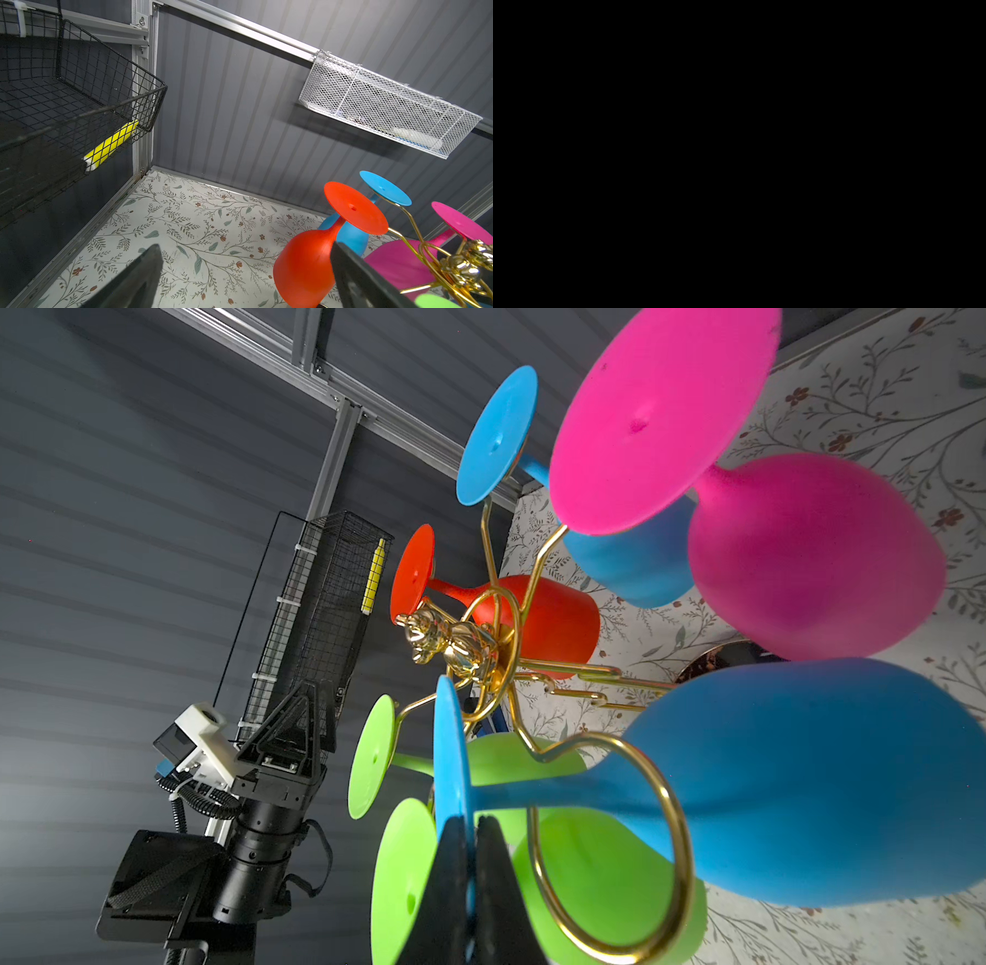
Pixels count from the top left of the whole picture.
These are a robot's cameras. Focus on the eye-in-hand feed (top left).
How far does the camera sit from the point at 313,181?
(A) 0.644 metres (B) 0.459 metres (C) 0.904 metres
(A) 0.644 metres
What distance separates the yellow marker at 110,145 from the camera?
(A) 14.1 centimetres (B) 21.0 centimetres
(B) 21.0 centimetres
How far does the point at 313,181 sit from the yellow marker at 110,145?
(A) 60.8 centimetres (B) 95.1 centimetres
(A) 60.8 centimetres
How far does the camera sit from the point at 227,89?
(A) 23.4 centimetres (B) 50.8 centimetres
(B) 50.8 centimetres
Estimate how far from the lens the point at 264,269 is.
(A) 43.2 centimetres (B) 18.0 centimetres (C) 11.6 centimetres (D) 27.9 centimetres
(A) 43.2 centimetres
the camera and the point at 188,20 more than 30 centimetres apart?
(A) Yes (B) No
(A) Yes
